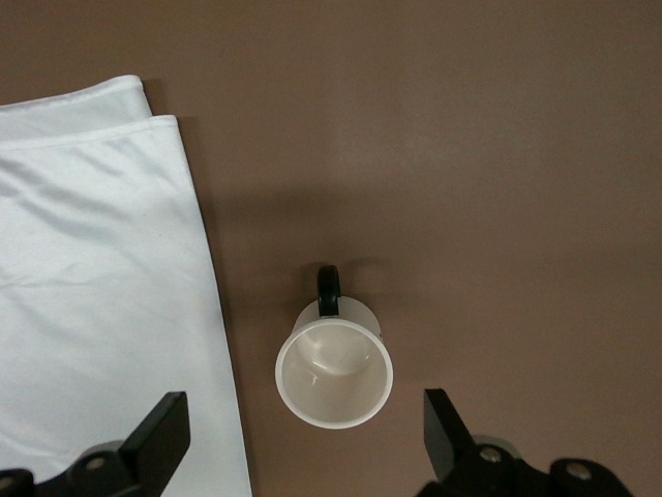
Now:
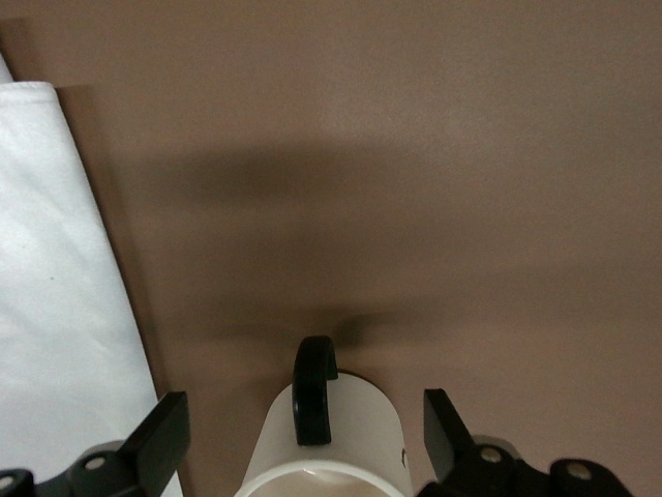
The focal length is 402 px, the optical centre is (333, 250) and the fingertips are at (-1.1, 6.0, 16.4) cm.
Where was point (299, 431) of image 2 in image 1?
[321, 309]
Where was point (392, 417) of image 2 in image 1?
[375, 318]
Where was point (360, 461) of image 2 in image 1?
[356, 322]
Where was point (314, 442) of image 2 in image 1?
[329, 313]
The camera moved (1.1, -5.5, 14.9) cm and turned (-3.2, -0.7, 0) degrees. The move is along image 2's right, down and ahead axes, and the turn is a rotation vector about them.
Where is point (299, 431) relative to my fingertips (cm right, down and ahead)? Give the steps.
In image 1: (321, 309)
Lens distortion: small
Corrected for the turn = (321, 309) rotated by (3.2, 0.7, 0) degrees = (326, 286)
Shift in y = 286 − 431 = -145 px
Pixels from centre = 286 − 250 = 36 px
Depth = (focal length × move down − pixels from centre × move ahead) / shift = (402 × (-5.5) − 36 × 14.9) / (-145) = (-2211 − 536.4) / (-145) = -2747.4 / (-145) = 18.9 cm
Right of the camera = (x − centre x) × depth / focal length = (299 − 333) × 18.9 / 402 = -1.6 cm
Down from the camera = (y − centre y) × depth / focal length = (431 − 250) × 18.9 / 402 = 8.5 cm
Offset = (right, down, depth) − fingertips = (-1.6, 8.5, 18.9) − (-1.1, 6.0, 16.4) = (-0.5, 2.5, 2.5) cm
Between the fingers? no
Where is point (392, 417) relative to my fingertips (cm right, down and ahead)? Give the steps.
In image 1: (375, 318)
Lens distortion: small
Corrected for the turn = (375, 318) rotated by (3.2, 0.7, 0) degrees = (380, 295)
Shift in y = 295 − 417 = -122 px
Pixels from centre = 295 − 250 = 45 px
Depth = (focal length × move down − pixels from centre × move ahead) / shift = (402 × (-5.5) − 45 × 14.9) / (-122) = (-2211 − 670.5) / (-122) = -2881.5 / (-122) = 23.6 cm
Right of the camera = (x − centre x) × depth / focal length = (392 − 333) × 23.6 / 402 = 3.5 cm
Down from the camera = (y − centre y) × depth / focal length = (417 − 250) × 23.6 / 402 = 9.8 cm
Offset = (right, down, depth) − fingertips = (3.5, 9.8, 23.6) − (-1.1, 6.0, 16.4) = (4.6, 3.8, 7.2) cm
Between the fingers? no
